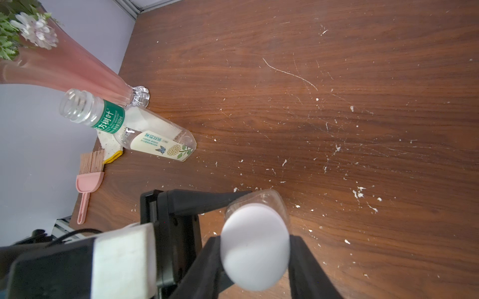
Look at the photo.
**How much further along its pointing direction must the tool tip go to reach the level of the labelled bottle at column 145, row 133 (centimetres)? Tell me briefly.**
Roughly 19.6 cm.

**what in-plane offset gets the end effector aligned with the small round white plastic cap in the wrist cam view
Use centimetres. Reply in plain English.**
0.3 cm to the right and 1.1 cm up to line up with the small round white plastic cap.

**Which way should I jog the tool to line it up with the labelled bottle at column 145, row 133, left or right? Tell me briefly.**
Left.

